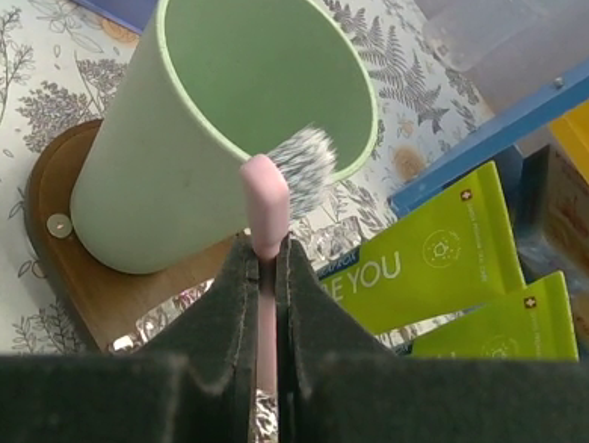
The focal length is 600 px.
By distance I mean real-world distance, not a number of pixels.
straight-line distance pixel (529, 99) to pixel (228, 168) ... 33 cm
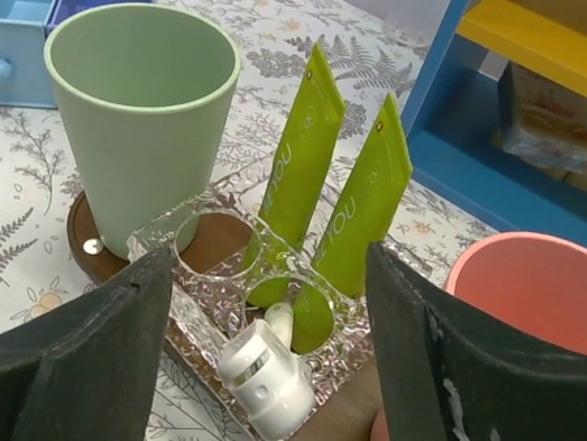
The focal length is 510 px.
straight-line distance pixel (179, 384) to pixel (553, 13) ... 36 cm
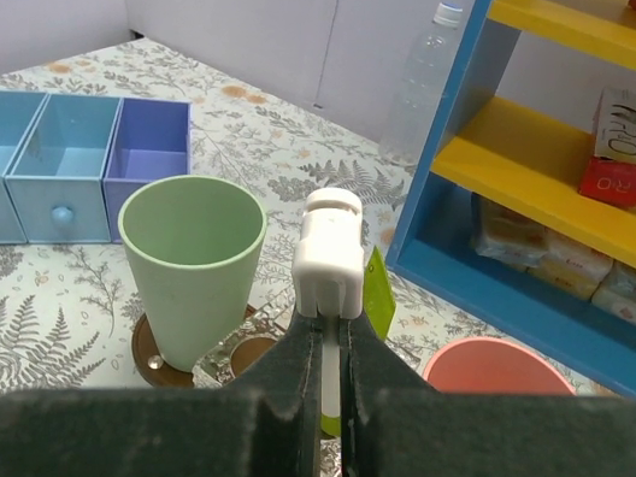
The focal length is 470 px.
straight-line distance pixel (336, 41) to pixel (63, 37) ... 45 cm
